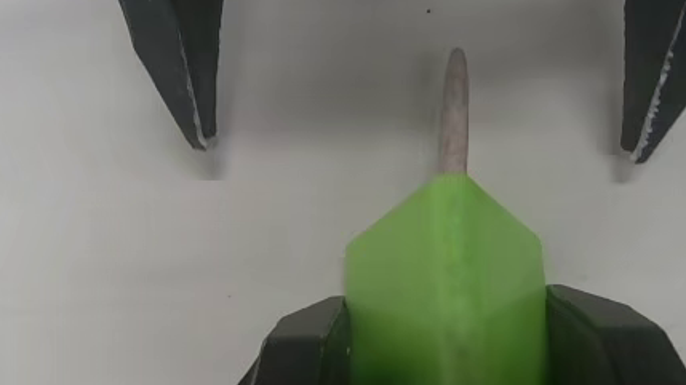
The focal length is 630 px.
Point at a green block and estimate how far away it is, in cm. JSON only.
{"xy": [446, 272], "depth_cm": 8.4}
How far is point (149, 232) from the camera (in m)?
0.11
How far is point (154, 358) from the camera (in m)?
0.10
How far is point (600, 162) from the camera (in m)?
0.11
